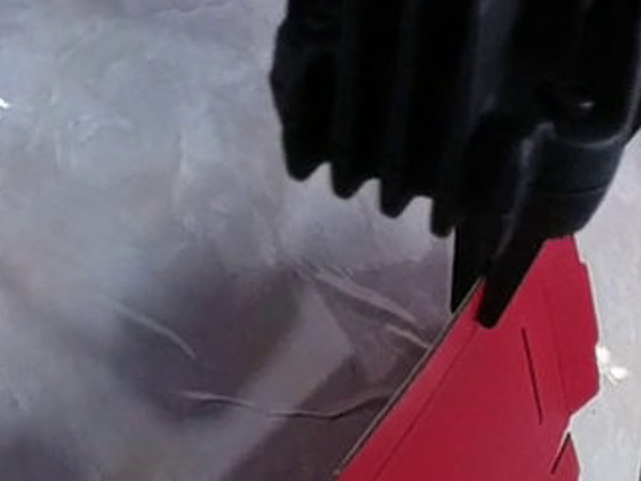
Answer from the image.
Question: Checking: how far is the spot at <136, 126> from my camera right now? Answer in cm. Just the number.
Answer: 19.8

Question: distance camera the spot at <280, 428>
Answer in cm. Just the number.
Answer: 19.0

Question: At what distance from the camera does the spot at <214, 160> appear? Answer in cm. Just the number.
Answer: 21.1

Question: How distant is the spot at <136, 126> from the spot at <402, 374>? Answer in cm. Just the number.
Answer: 11.3

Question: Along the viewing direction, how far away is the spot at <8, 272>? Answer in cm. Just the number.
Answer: 15.9

